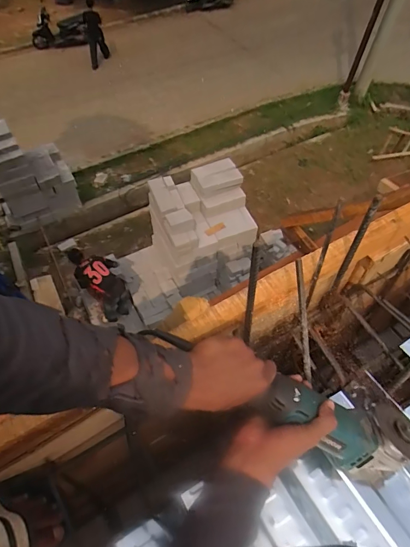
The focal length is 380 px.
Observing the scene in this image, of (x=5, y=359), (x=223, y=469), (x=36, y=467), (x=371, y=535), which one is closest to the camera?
(x=5, y=359)

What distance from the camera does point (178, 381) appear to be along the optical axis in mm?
387

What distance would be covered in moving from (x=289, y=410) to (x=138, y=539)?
0.860 ft

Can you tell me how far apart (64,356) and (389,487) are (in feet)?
1.661

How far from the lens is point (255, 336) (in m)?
0.702

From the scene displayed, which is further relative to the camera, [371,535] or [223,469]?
[371,535]

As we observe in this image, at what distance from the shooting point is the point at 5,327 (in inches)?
11.23

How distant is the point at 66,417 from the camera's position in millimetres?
535

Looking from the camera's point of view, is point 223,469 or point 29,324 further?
point 223,469

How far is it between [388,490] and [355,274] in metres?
0.383

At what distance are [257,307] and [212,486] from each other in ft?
0.916

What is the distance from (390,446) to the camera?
19.73 inches

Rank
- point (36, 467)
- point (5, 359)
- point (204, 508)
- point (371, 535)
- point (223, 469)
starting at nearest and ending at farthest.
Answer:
point (5, 359)
point (204, 508)
point (223, 469)
point (371, 535)
point (36, 467)

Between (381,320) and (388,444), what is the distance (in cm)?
64.2

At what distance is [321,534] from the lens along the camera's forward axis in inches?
18.59

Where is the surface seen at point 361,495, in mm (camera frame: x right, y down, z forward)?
(232, 329, 565)

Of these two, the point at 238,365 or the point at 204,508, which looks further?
the point at 238,365

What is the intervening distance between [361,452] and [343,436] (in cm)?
3.2

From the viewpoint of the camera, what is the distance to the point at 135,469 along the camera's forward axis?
2.454 feet

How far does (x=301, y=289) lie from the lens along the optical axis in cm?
53.7

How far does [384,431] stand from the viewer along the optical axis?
50.9 cm

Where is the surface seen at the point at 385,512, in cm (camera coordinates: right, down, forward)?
(25.8, 34.1, 54.3)

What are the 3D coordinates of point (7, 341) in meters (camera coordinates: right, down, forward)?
(-0.149, 0.052, 0.289)
